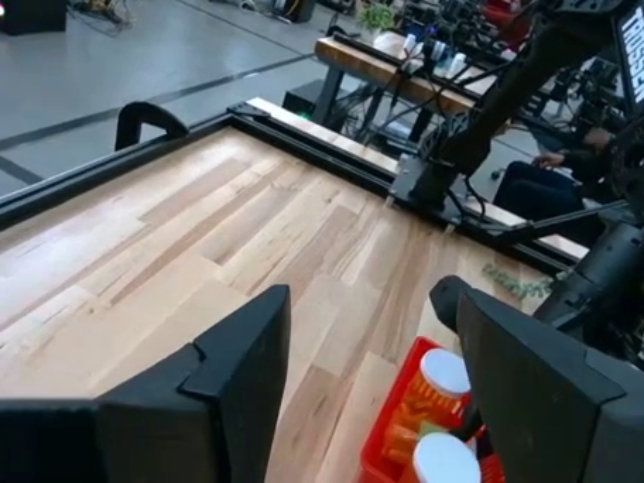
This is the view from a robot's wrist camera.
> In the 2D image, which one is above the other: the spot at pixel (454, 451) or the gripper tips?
the gripper tips
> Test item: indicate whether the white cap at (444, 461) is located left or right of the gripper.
right
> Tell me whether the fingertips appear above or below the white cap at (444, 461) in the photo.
above
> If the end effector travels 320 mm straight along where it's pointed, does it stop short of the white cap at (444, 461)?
no
